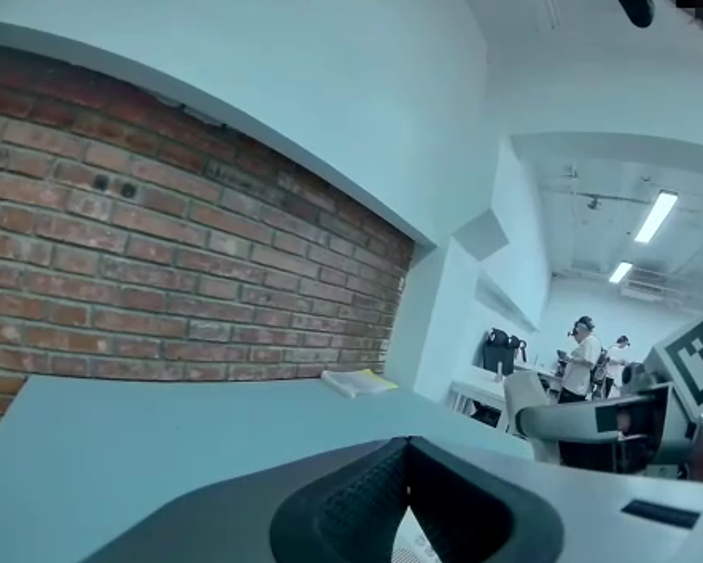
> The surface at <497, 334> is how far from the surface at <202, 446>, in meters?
2.45 m
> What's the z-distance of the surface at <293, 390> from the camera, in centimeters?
72 cm
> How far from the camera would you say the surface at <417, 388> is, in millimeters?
1001 mm
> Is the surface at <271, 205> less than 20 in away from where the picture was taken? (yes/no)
No
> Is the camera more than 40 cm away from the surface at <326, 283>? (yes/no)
Yes
